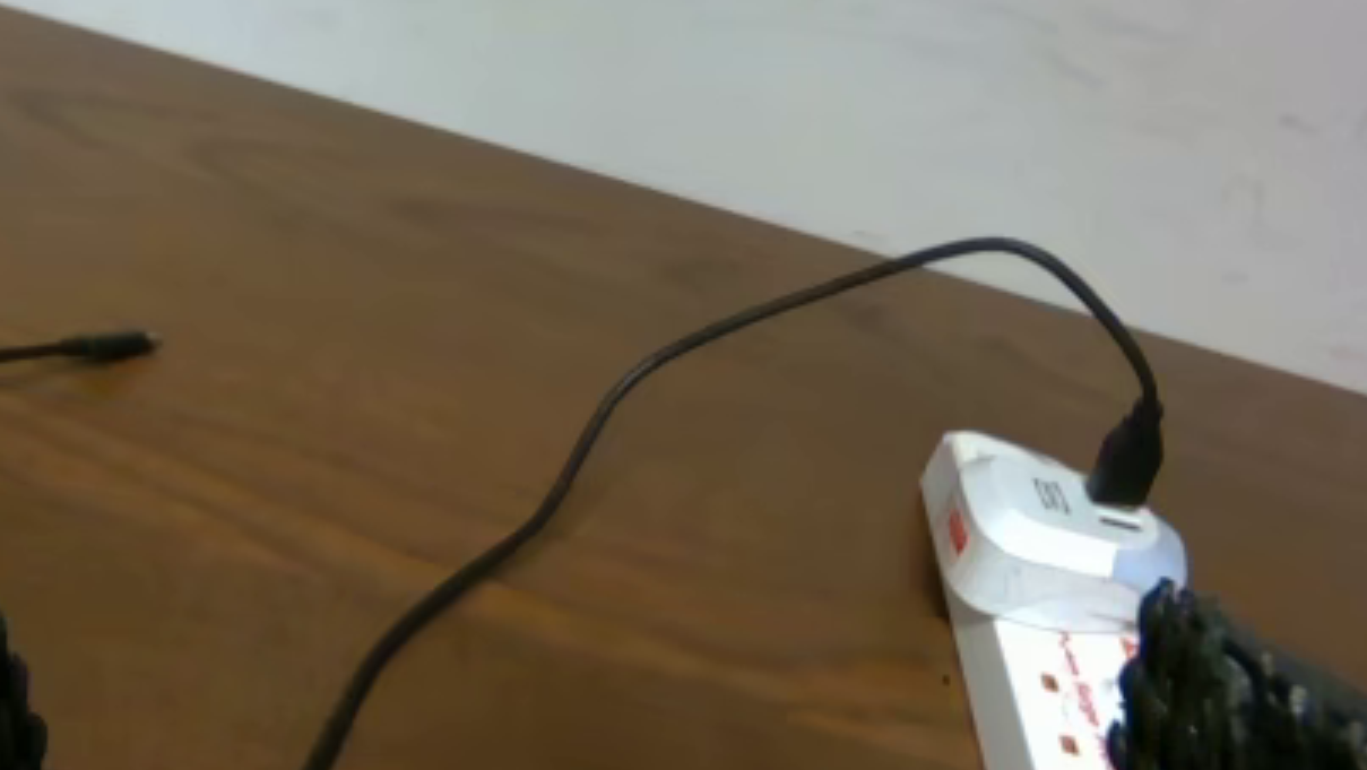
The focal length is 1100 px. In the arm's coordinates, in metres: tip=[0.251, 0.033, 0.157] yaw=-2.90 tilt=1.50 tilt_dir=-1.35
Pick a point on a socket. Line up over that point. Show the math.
Socket: pixel (1063, 707)
Where the gripper would land: below the image
Gap right in the image ~ 0.178 m
Gap up in the image ~ 0.158 m
Image right, in the arm's axes = (cos(yaw), sin(yaw)) = (cos(-2.90), sin(-2.90)) = (-0.971, -0.239)
Image up, in the arm's axes = (-sin(yaw), cos(yaw)) = (0.239, -0.971)
Move = gap right * image right + gap up * image up = 0.178 * (-0.971, -0.239) + 0.158 * (0.239, -0.971) = (-0.135, -0.196) m
Target = tip + move = (0.251, 0.033) + (-0.135, -0.196) = (0.116, -0.163) m
Length of the move = sqrt((-0.135)**2 + (-0.196)**2) = 0.238 m
Lined up before the move (within 0.02 m)? 0.238 >= 0.02, so no
